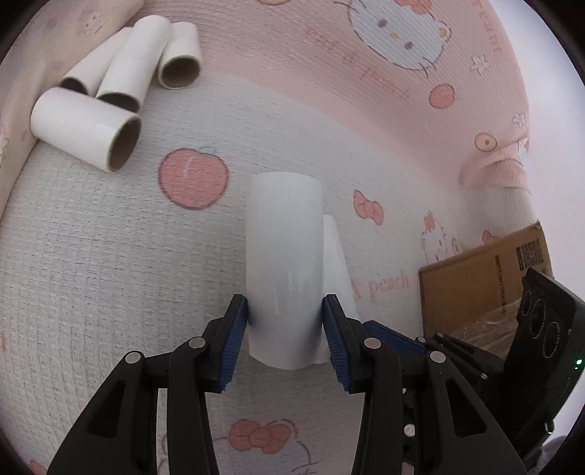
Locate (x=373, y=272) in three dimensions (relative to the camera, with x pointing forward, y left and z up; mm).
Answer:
(221, -85, -25)

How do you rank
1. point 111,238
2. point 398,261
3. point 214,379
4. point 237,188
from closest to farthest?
point 214,379 < point 111,238 < point 237,188 < point 398,261

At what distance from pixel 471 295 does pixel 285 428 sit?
26.0cm

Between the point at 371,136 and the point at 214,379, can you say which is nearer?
the point at 214,379

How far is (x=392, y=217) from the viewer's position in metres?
0.274

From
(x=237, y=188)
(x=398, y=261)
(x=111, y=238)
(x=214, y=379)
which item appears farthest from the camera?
(x=398, y=261)

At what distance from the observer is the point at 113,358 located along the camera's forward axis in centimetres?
8.9

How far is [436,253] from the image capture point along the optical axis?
33.0 cm

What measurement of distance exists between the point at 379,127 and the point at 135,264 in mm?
428

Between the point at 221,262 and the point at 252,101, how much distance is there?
0.602 ft

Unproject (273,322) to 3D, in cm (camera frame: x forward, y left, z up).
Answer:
(10.9, 0.9, -3.7)

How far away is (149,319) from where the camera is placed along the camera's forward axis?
0.109 metres

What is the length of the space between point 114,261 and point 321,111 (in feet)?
0.974

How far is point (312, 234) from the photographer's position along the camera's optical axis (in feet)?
0.366

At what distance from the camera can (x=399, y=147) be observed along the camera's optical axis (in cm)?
37.8

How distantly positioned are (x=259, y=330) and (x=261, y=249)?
0.043 meters

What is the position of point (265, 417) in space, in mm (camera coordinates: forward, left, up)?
(124, 18, -119)

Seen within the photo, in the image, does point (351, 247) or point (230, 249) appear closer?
point (230, 249)

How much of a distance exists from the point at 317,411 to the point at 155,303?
0.144 metres

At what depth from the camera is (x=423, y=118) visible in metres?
0.349

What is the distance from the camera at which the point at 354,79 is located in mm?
285

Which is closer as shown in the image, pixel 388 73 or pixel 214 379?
pixel 214 379

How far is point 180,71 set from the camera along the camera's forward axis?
0.154 meters
